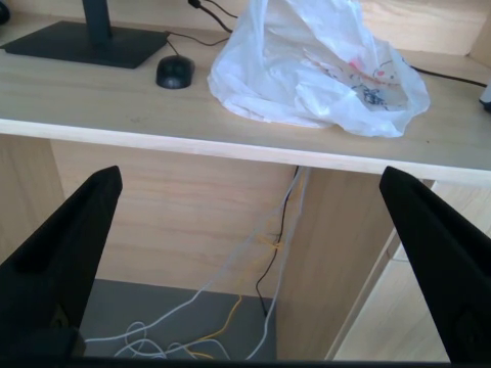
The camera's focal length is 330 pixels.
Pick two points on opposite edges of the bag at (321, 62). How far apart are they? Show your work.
True span: about 27.9 cm
Endpoints: (223, 49), (420, 76)
Span in pixels = sqrt((420 - 223)^2 + (76 - 49)^2) = 199 px
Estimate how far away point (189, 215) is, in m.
1.019
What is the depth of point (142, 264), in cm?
117.0
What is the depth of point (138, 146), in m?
0.389
